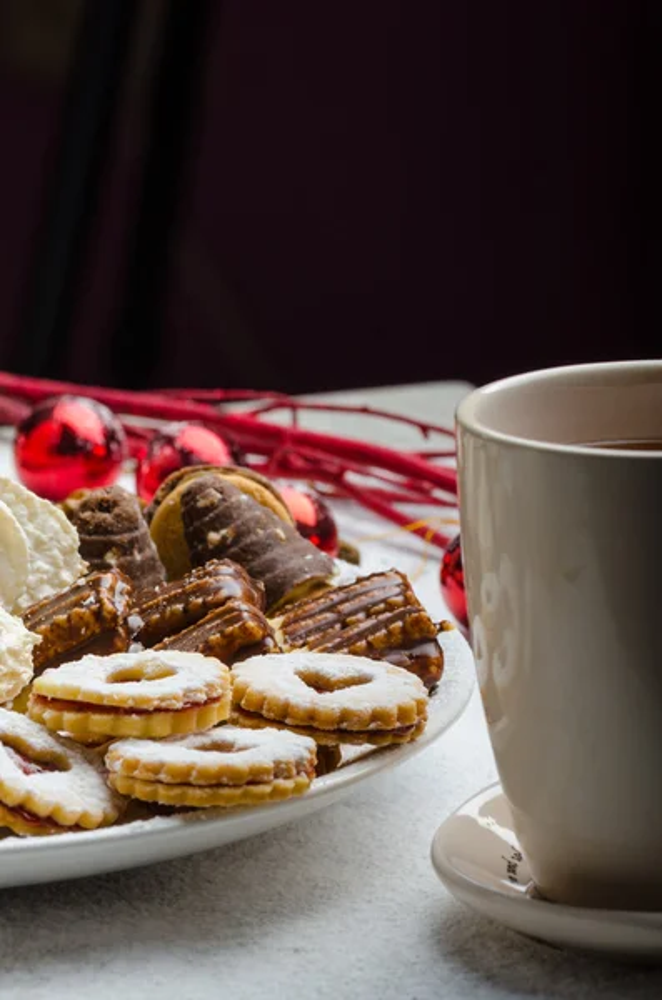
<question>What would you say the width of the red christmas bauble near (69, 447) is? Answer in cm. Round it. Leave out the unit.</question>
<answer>3</answer>
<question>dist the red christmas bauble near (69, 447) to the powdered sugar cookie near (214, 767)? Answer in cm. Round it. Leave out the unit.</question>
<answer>35</answer>
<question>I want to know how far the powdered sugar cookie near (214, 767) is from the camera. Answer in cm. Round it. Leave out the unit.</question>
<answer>52</answer>
